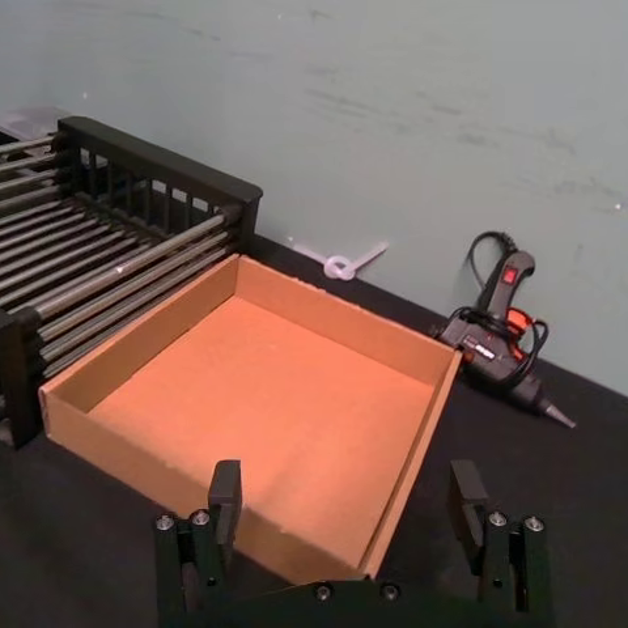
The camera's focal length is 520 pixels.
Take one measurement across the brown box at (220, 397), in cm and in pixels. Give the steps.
Real span ≈ 20.0 cm
Edge pixels: (102, 345), (412, 482)
Span in the image = √((412 - 102)² + (482 - 345)²) = 339 px
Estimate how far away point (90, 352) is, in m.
0.305
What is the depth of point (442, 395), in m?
0.347
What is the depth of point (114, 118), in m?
0.567
